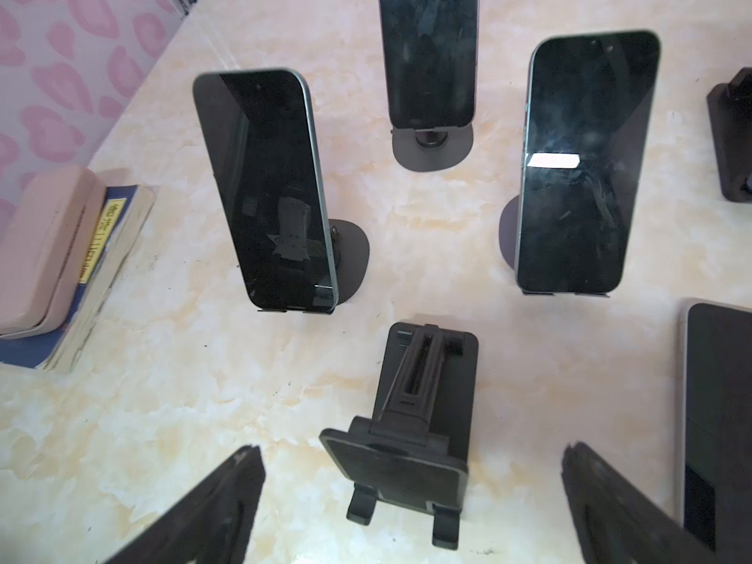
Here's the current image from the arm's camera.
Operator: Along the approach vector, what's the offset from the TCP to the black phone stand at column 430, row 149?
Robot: 27.7 centimeters or so.
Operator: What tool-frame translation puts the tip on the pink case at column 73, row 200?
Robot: I'd say 33.1 centimeters to the left, 1.5 centimeters up and 25.6 centimeters forward.
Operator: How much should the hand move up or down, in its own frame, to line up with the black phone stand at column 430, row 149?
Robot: Shift 5.7 centimeters up to line up.
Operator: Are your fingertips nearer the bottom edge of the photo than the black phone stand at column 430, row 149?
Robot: Yes.
